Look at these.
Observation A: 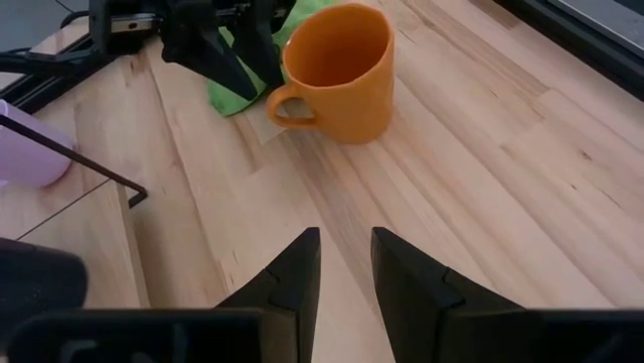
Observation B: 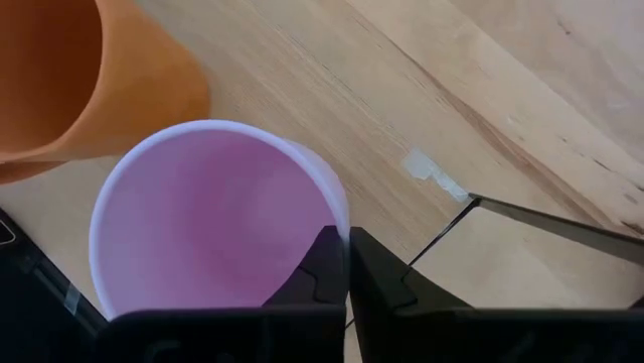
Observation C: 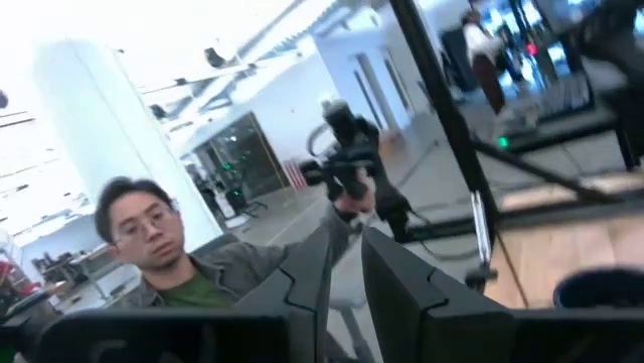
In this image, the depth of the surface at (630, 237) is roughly 21.9 inches.
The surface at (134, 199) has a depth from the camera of 31.0 inches.
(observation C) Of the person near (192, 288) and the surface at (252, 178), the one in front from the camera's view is the person near (192, 288).
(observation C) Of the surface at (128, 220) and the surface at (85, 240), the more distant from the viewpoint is the surface at (85, 240).
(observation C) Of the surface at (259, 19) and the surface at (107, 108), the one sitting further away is the surface at (259, 19).
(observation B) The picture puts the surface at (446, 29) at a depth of 9.2 inches.
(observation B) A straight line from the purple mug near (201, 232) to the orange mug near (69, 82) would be 5.4 inches long.
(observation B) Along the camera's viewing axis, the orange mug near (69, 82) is 7.7 inches out.
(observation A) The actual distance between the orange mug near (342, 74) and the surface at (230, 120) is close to 5.9 inches.
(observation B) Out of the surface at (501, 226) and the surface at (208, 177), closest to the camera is the surface at (208, 177).
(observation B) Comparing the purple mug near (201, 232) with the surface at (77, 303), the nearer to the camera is the purple mug near (201, 232).
